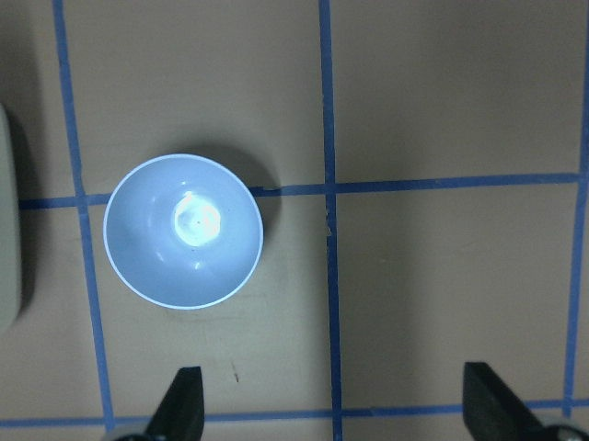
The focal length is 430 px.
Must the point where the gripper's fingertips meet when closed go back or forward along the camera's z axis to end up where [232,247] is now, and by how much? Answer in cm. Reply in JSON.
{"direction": "forward", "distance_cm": 24.8}

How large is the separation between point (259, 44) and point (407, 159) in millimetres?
172

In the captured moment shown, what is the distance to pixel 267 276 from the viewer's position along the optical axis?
0.42 metres

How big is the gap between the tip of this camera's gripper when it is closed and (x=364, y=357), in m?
0.29

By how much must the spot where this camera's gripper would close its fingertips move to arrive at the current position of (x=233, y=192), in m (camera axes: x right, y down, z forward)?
(-0.071, -0.085, 0.235)

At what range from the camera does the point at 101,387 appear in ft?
1.46

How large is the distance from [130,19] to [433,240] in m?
0.35

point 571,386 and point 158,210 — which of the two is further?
point 571,386

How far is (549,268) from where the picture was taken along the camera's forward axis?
16.44 inches

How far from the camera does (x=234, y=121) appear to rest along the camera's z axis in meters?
0.40

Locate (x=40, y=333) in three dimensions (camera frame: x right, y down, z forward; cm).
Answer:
(-26.3, 11.4, 43.5)

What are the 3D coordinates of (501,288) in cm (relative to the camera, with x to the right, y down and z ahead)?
(20.2, 6.5, 42.2)

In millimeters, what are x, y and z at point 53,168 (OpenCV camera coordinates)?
(-232, -51, 406)

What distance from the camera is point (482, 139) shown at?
39.6 cm

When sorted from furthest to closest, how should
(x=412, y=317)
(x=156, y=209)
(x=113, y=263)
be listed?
(x=412, y=317), (x=156, y=209), (x=113, y=263)

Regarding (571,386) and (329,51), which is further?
(571,386)

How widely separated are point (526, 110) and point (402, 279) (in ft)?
0.64

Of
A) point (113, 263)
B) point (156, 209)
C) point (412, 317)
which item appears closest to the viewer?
point (113, 263)

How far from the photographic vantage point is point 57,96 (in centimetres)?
39.4

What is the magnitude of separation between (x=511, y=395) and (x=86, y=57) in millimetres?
418

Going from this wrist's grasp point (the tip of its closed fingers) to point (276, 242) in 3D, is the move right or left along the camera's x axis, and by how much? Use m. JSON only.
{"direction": "left", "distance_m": 0.032}

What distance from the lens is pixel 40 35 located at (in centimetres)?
38.4

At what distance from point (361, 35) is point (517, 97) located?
0.15 meters

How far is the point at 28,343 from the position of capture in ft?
1.44

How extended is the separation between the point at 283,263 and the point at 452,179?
0.590ft

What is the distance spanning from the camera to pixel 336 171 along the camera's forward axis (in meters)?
0.40
